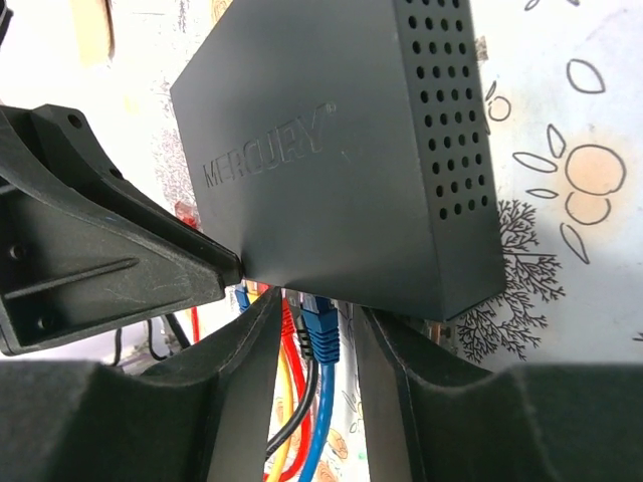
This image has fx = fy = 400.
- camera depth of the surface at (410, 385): 62 millimeters.
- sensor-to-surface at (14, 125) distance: 172 millimeters.
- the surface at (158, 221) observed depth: 178 millimeters.
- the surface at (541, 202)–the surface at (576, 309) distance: 25 millimeters.
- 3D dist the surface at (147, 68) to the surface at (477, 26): 298 millimeters.
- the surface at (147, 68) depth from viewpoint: 313 millimeters.
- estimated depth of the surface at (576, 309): 87 millimeters.
